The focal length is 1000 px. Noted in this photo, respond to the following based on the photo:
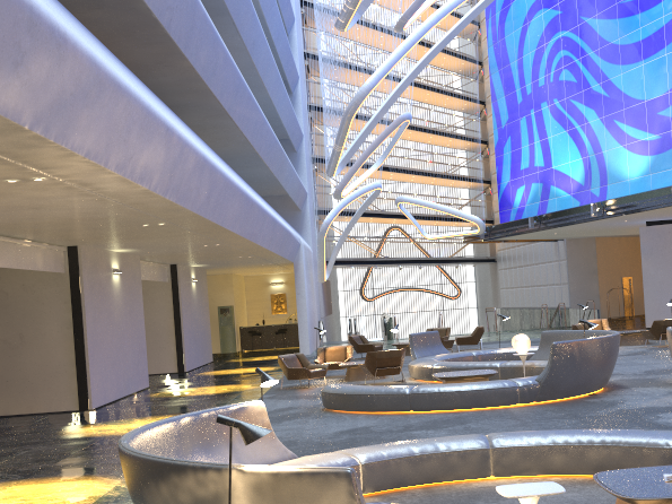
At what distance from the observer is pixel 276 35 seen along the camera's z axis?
35.7 meters

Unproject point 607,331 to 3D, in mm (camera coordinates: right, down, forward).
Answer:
(5047, 1480, 18388)

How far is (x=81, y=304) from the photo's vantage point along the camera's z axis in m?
21.0

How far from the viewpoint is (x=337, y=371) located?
27088mm

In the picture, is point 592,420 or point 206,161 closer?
point 592,420

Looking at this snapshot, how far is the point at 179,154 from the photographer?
13583 mm

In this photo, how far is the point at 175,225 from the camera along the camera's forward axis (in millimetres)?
18113

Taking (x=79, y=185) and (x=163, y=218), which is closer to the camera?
(x=79, y=185)

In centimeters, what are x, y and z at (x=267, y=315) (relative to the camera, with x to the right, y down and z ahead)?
(-333, 310, 4857)

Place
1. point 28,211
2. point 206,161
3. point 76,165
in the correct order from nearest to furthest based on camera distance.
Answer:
point 76,165
point 28,211
point 206,161

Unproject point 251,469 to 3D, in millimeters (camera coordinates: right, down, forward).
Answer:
(-477, 1226, 5614)

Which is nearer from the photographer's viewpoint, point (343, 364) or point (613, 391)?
point (613, 391)

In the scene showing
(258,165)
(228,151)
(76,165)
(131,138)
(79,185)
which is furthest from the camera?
(258,165)

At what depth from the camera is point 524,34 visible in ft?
142

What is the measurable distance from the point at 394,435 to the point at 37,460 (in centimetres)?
494

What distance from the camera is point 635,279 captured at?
176 ft

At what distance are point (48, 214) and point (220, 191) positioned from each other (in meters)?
3.58

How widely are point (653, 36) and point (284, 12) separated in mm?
15212

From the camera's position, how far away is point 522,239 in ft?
156

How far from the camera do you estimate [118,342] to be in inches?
924

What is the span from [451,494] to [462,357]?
1492cm

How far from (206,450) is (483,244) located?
56373 millimetres

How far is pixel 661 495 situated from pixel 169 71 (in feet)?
51.7
